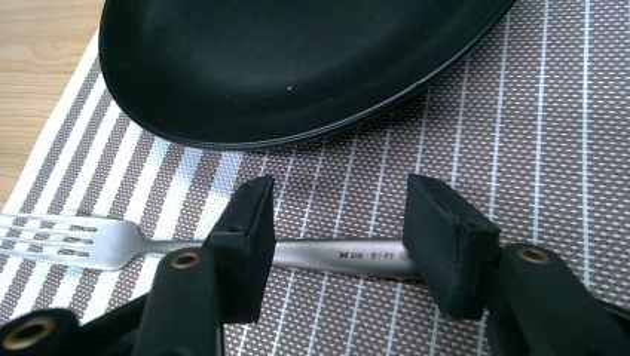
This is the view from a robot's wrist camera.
<question>Which is nearer to us in this shot, pixel <360, 341> or the fork near <89, 241>? Answer in a sentence.</question>
<answer>The closer one is pixel <360, 341>.</answer>
<question>How far would I have to move to get from pixel <477, 71> to pixel <357, 91> in a straight line? (in mm) Roughly is fine. Tell me briefly.</question>
<answer>Straight line: 48 mm.</answer>
<question>Identify the one closer to the camera: the plate near <283, 67> or pixel <590, 77>. Answer in a sentence.</question>
<answer>That's pixel <590, 77>.</answer>
<question>Has pixel <477, 71> got more than 50 mm of space between it and the camera? (yes/no)</question>
<answer>yes</answer>
